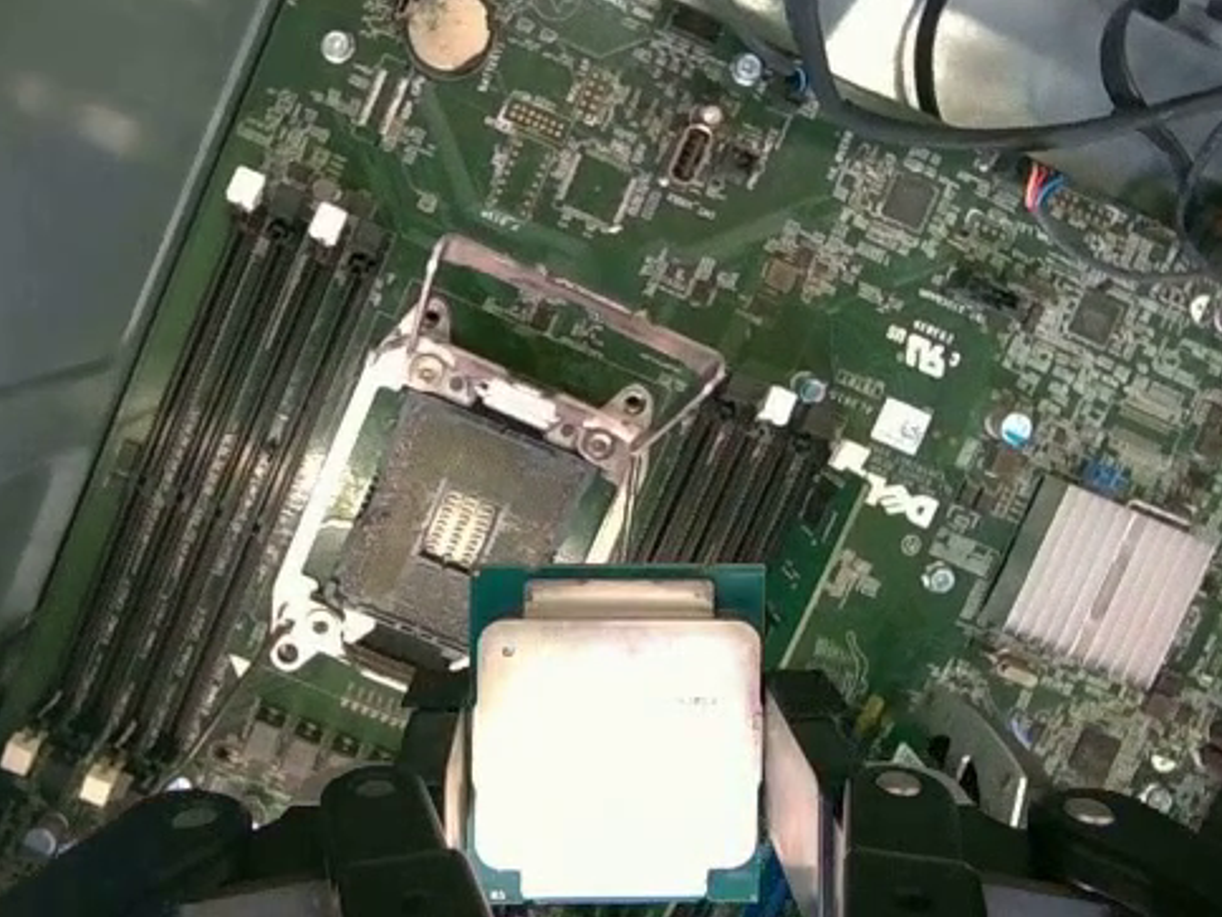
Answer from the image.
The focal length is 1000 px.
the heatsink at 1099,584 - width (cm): 5
